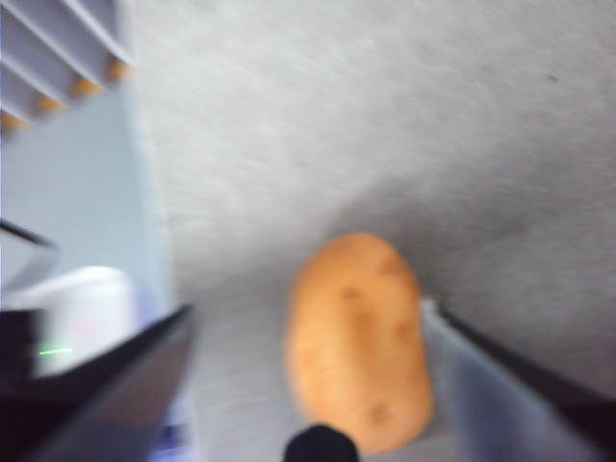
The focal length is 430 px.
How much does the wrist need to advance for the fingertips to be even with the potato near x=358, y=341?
2.1 centimeters
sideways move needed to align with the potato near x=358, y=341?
right 1.6 centimeters
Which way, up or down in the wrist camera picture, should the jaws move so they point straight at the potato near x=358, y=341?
down
